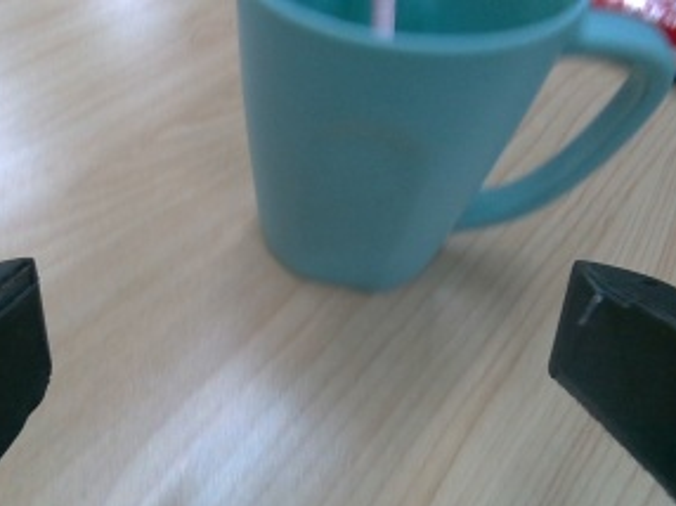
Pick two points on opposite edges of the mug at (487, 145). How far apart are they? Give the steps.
Physical size ≈ 11.1 cm
Edge pixels: (249, 145), (622, 145)
Apparent size = 622 - 249 = 373 px
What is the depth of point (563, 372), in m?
0.084
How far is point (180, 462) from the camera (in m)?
0.152
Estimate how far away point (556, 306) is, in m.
0.187
